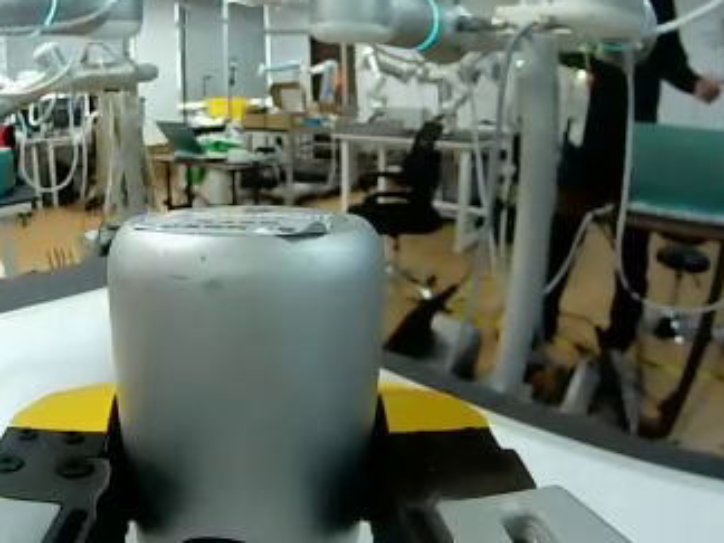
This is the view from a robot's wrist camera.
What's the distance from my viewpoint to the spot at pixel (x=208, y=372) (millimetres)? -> Around 69 mm.
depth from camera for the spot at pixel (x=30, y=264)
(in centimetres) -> I'd estimate 254.7 cm.
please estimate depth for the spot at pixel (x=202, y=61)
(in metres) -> 4.492 m from the camera.
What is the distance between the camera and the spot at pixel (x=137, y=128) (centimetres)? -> I'd say 211.3 cm.
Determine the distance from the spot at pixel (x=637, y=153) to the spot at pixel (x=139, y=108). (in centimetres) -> They're about 220.5 cm apart.
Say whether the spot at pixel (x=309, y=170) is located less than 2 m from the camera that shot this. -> nope
